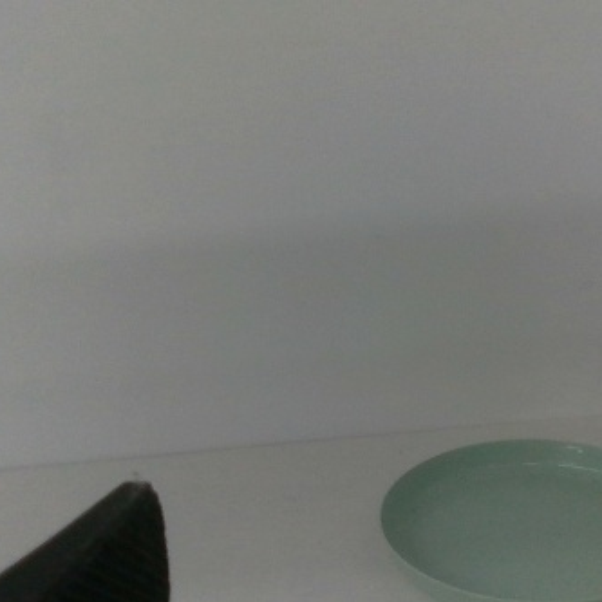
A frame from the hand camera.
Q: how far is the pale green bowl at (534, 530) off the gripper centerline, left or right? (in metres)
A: right: 0.095 m
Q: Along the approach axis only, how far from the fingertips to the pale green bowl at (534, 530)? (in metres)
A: ~0.339 m
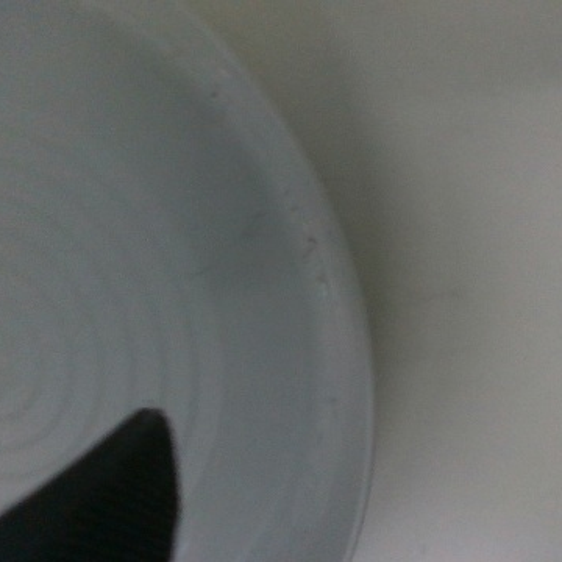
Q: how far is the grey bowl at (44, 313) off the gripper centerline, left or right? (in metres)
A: left: 0.073 m
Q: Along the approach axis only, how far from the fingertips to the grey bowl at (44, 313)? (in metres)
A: ~0.046 m
